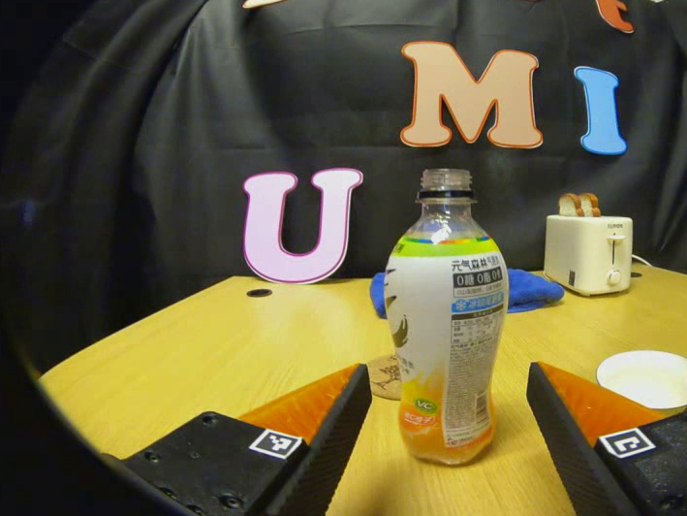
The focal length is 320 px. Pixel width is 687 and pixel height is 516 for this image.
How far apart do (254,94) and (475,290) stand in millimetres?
787

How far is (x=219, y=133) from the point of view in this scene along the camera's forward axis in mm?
696

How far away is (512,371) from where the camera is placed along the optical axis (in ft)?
0.82

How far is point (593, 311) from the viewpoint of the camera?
34.0cm

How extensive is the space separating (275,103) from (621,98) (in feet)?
3.09

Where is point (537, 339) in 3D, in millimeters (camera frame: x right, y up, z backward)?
(220, -118, -302)

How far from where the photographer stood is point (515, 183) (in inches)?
23.91

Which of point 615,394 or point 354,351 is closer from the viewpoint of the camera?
point 615,394

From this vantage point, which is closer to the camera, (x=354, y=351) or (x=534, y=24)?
(x=354, y=351)

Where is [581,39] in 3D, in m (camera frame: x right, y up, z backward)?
(0.619, 0.744, -0.477)

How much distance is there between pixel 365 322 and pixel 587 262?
1.262ft

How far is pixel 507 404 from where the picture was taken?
0.20 m

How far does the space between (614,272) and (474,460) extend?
45.4 cm

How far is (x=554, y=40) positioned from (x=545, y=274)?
2.494ft

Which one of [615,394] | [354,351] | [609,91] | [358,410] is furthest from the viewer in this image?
[609,91]

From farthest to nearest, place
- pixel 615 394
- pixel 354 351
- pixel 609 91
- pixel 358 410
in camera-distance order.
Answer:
1. pixel 609 91
2. pixel 354 351
3. pixel 358 410
4. pixel 615 394

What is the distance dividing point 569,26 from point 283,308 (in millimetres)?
1124

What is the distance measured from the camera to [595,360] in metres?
0.22

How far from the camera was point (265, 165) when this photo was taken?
2.305 feet

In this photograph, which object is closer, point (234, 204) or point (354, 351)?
point (354, 351)

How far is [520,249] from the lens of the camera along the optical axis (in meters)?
0.64

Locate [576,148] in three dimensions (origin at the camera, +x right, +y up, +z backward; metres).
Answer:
(0.560, 0.314, -0.562)

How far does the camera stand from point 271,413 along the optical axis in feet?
0.34
